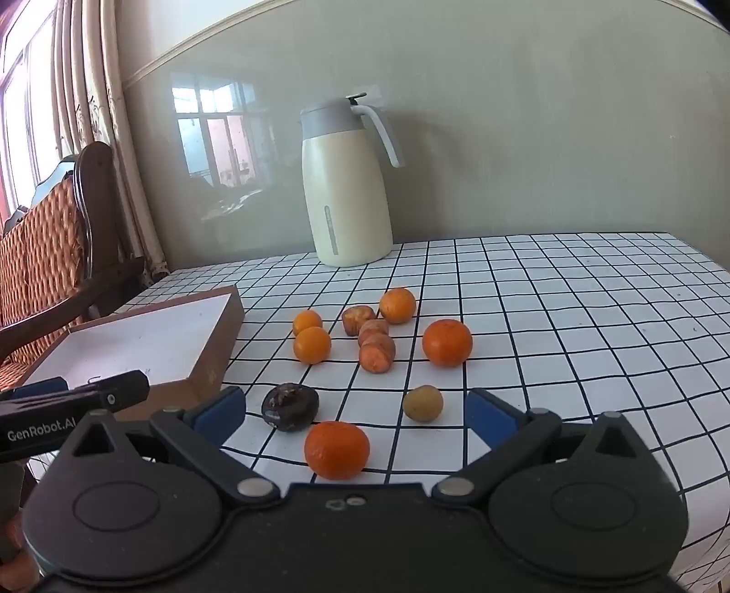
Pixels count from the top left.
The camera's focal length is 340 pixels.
The picture puts pixel [416, 203] at a depth of 601 millimeters.
The real-world distance between pixel [194, 209] and pixel [285, 109] is approximately 326 millimeters.
A straight line from pixel [578, 393] to pixel [416, 203] would be 472 millimeters long.
Pixel [182, 372] lies at a distance from pixel [265, 262] of about 357 millimeters.
Comparing how far pixel [182, 372] and pixel [578, 393] are from the camera, the farther is pixel [182, 372].
Of pixel [285, 109] and pixel [194, 209], the camera is closer to pixel [285, 109].
